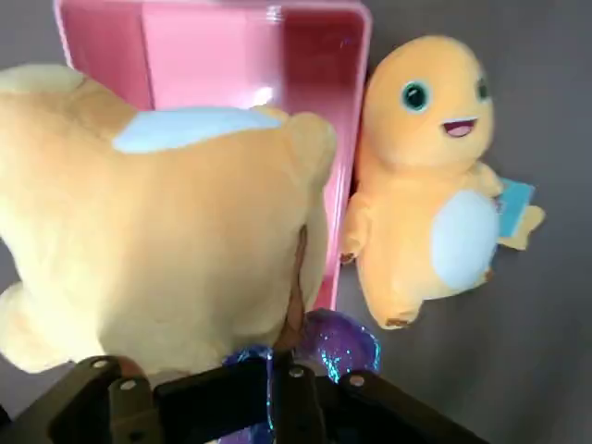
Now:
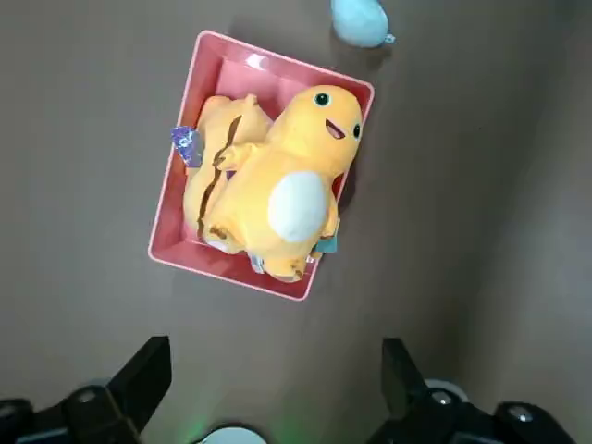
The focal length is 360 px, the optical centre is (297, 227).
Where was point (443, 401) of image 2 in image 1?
on the gripper
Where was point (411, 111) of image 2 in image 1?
[462, 13]
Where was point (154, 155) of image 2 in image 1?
hidden
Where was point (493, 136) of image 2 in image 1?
out of view
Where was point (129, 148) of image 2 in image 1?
hidden
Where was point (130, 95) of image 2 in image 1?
hidden
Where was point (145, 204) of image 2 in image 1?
hidden
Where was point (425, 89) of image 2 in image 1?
out of view
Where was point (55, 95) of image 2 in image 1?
out of view
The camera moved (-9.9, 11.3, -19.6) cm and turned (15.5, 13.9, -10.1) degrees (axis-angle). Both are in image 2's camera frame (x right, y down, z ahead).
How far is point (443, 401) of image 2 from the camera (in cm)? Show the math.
In image 1: it moves with the camera, so can't triangulate
Depth ~ 9.4 cm
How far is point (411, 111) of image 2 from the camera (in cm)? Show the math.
In image 1: (462, 13)
Lens distortion: small
Without the rotation = (462, 13) rotated by (-15.5, -13.9, 10.1) degrees = (375, 159)
Disparity in y = 159 - 111 = 48 px
Pixels from centre = 159 - 227 = -68 px
Depth = (focal length * move down - pixels from centre * move ahead) / disparity = (360 * 11.3 - (-68) * (-19.6)) / 48 = (4068 - 1332.8) / 48 = 2735.2 / 48 = 57.0 cm
